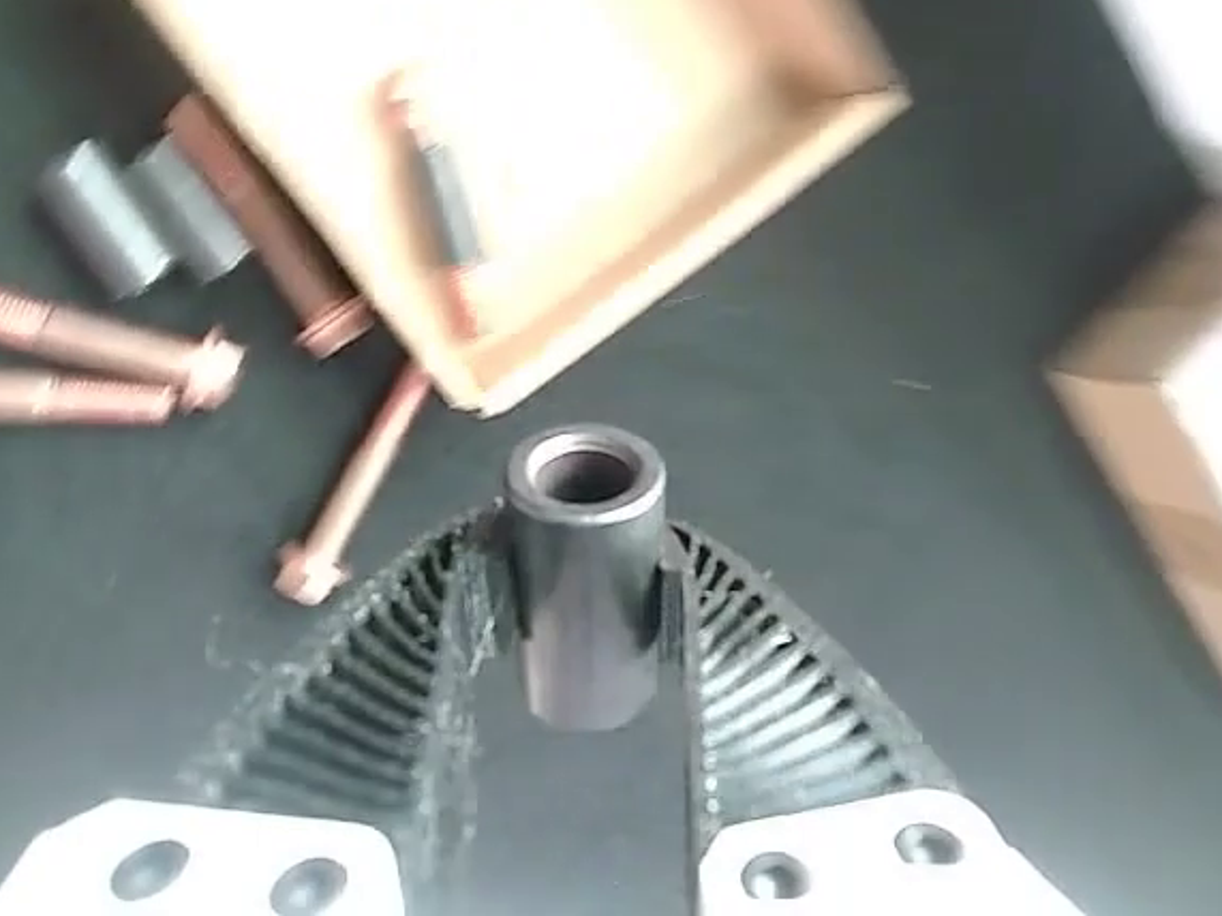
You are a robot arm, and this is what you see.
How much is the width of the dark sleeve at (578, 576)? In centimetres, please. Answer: The span of the dark sleeve at (578, 576) from edge to edge is 2 centimetres.
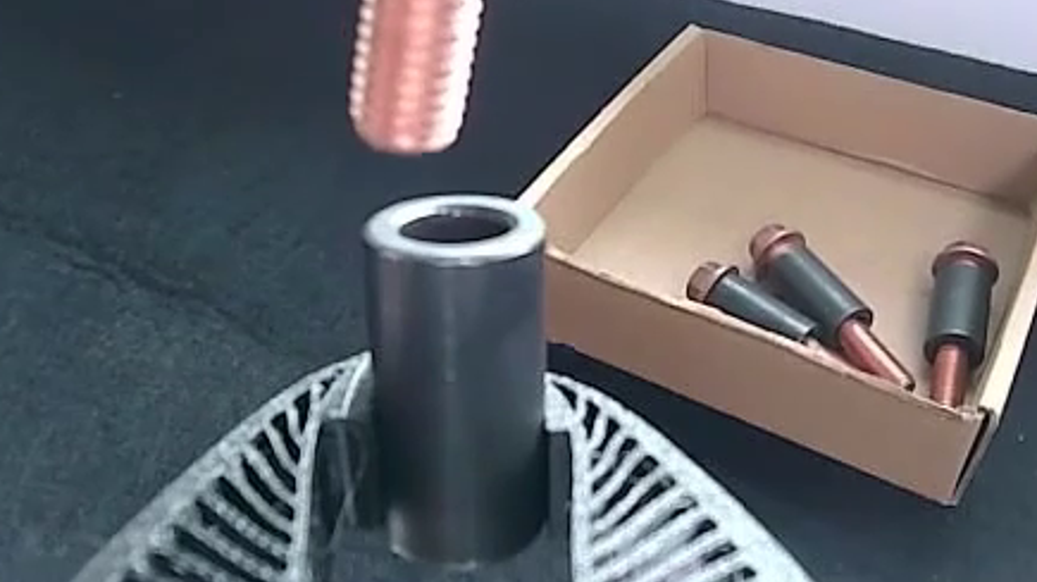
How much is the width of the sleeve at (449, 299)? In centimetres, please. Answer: The span of the sleeve at (449, 299) from edge to edge is 2 centimetres.
